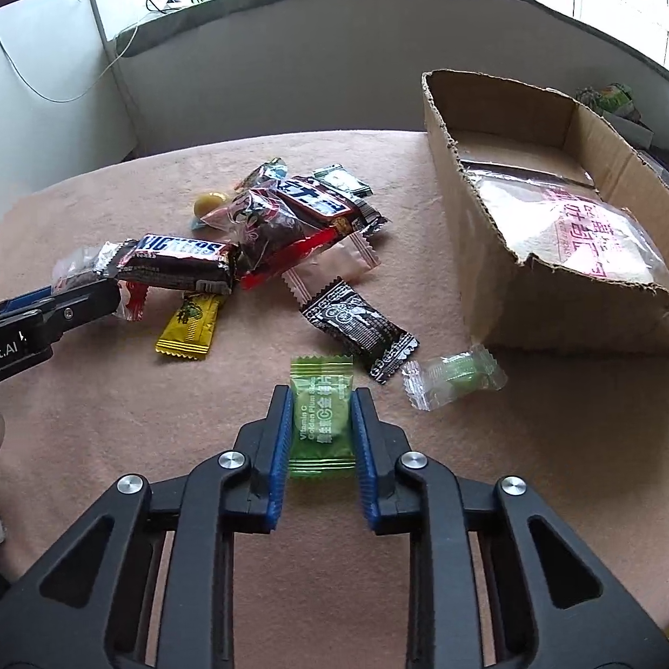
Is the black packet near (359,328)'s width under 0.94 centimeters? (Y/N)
N
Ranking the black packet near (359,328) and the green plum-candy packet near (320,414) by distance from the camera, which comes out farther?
The black packet
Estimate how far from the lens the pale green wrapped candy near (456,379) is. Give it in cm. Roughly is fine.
13 centimeters
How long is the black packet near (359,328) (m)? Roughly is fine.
0.05 meters
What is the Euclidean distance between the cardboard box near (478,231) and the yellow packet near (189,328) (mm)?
139 millimeters
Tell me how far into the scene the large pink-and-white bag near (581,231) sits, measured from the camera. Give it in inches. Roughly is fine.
5 inches
